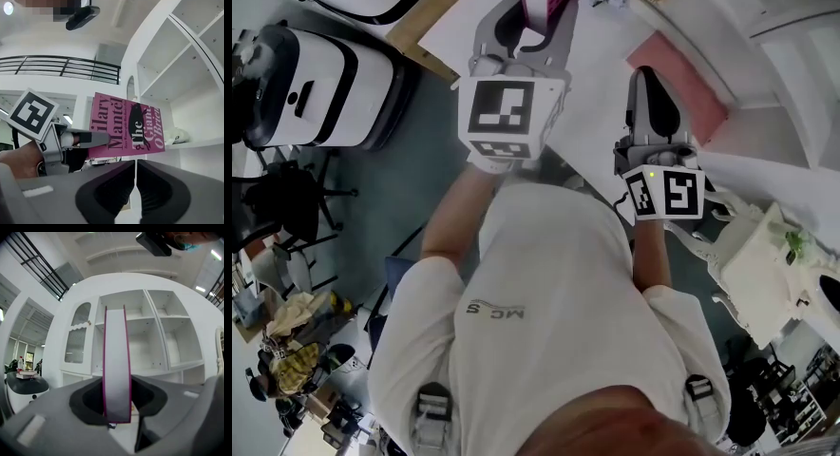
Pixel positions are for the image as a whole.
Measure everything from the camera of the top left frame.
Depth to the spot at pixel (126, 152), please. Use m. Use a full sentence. The camera is separated from the spot at pixel (126, 152) by 0.22 meters.
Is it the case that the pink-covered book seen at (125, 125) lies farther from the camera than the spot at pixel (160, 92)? Nope
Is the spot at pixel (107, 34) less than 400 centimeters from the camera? Yep
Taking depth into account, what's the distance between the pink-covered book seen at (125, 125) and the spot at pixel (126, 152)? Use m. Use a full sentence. In the real scene, the pink-covered book seen at (125, 125) and the spot at pixel (126, 152) are separated by 0.07 meters, point to point.
